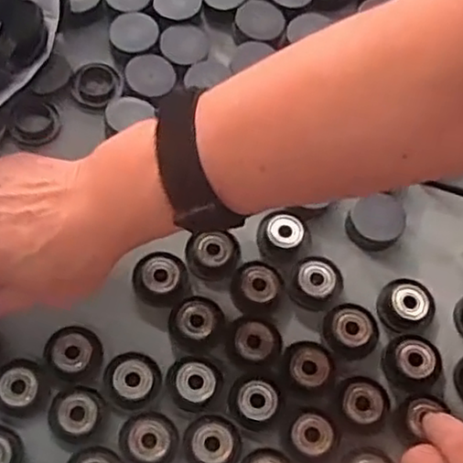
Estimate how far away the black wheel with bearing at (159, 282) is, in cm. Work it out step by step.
Edges: (132, 279), (187, 279)
True size ≈ 3.3 cm
Size in pixels = 187 - 132 = 55 px
Focal length ≈ 680 px
Depth = focal length × true size / size in pixels = 680 × 3.3 / 55 = 40.8 cm
